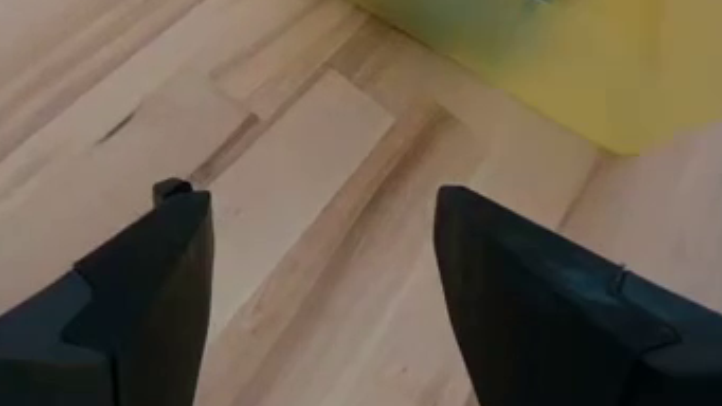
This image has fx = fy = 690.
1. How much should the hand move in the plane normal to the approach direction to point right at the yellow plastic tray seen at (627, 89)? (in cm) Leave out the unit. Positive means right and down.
15.7, 4.8
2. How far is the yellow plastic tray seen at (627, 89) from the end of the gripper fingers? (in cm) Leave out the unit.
26.7
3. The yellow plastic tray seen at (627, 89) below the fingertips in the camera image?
no
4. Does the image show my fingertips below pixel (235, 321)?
no
